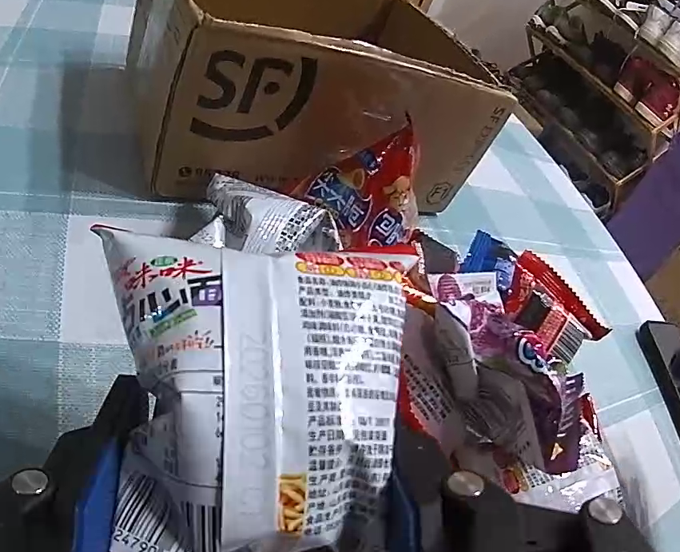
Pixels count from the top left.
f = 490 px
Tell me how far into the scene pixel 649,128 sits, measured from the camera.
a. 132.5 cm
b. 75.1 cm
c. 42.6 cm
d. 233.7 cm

a

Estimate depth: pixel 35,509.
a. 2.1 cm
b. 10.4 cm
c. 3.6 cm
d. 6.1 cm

d

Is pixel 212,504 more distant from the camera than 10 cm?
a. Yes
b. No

b

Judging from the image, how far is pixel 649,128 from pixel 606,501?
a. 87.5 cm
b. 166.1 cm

b

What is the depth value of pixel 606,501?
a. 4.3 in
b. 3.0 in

b

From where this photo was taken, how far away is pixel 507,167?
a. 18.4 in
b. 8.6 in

a

